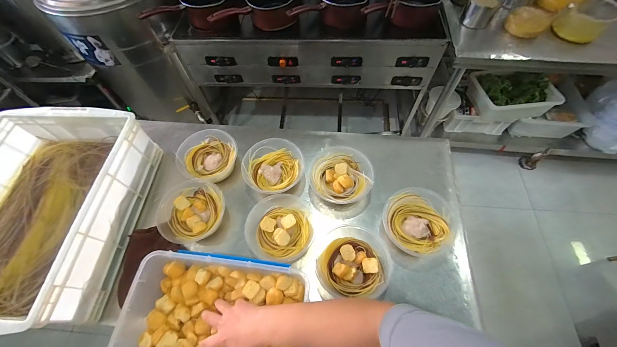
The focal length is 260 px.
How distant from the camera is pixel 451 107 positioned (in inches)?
55.57

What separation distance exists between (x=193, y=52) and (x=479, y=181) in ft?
5.613

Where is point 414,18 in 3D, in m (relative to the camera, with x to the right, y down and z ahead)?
(0.465, -0.681, 1.142)

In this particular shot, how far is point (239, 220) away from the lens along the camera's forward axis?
735 millimetres

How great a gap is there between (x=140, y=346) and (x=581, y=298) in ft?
6.201

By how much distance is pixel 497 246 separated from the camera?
1382 mm

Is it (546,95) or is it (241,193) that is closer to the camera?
(241,193)

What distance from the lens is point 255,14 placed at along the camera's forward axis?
1152 mm

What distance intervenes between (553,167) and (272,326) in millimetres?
1962

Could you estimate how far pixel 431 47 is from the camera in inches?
45.48

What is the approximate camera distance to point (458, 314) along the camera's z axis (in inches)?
22.70

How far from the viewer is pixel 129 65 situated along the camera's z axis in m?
1.413

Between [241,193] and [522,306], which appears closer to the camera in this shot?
[241,193]

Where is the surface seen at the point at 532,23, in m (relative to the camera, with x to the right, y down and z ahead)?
(0.875, -0.584, 1.014)

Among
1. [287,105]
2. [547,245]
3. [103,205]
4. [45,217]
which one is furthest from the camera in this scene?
[287,105]

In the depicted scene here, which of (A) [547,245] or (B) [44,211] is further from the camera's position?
(A) [547,245]

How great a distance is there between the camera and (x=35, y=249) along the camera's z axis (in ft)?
2.108

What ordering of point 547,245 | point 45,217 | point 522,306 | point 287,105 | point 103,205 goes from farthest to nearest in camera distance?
point 287,105, point 547,245, point 522,306, point 45,217, point 103,205

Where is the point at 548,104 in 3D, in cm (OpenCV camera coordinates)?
(124.8, -35.8, 135.3)

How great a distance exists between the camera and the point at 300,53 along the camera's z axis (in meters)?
1.220

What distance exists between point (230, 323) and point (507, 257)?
1.494 m

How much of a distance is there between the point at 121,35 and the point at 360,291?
163.2cm

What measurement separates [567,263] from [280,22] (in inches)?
75.21
